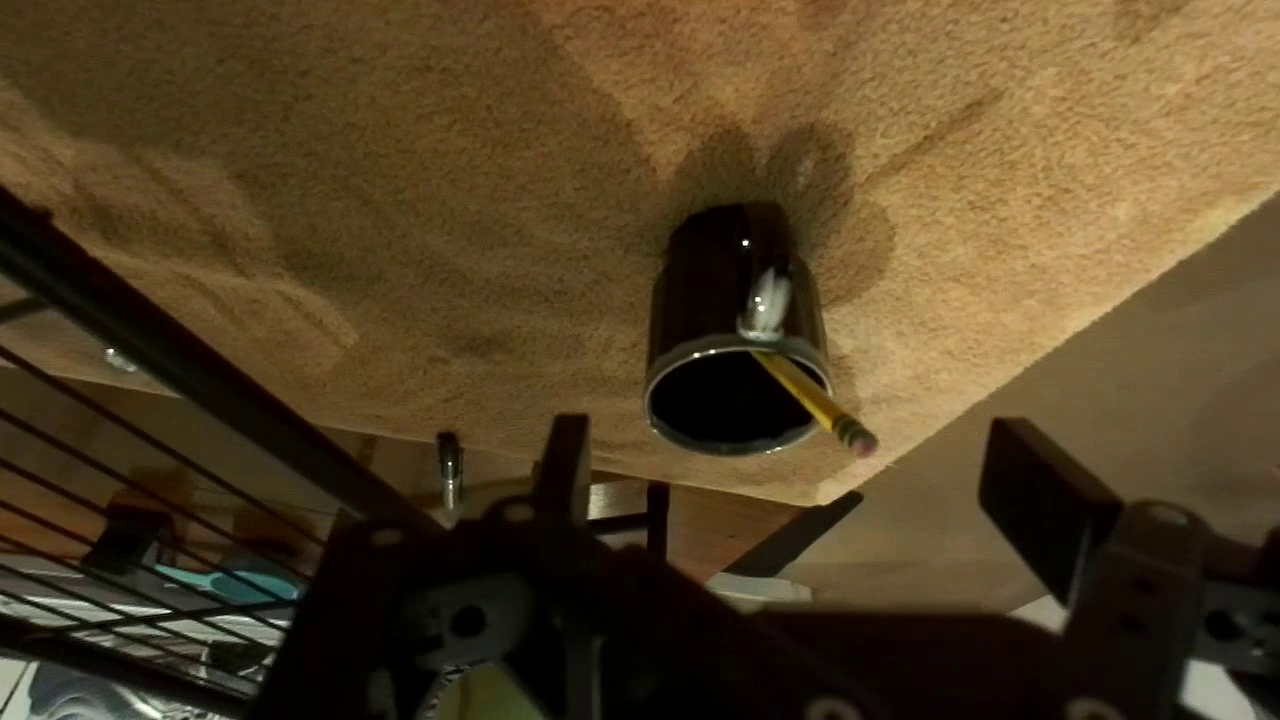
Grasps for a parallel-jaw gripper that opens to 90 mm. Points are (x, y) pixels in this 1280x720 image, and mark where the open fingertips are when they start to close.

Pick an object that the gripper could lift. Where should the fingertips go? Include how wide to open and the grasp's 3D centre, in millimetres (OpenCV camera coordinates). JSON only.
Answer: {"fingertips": [[747, 478], [867, 359]], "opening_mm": 90, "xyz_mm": [59, 24, 282]}

